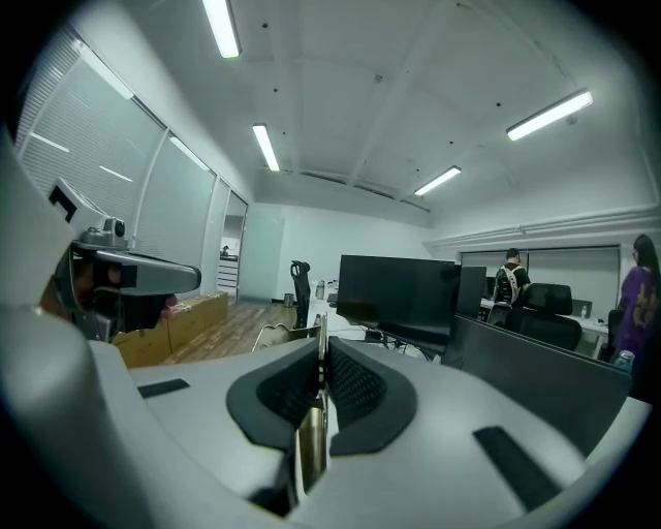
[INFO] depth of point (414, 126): 1.86 m
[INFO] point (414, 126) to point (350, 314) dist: 2.97 m
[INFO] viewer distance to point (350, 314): 0.84 m
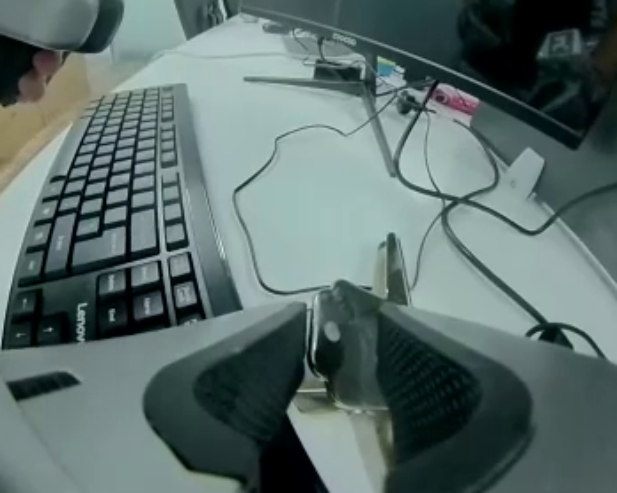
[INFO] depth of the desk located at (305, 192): 0.24 m
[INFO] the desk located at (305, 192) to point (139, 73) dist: 0.41 m
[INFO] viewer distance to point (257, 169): 0.25 m
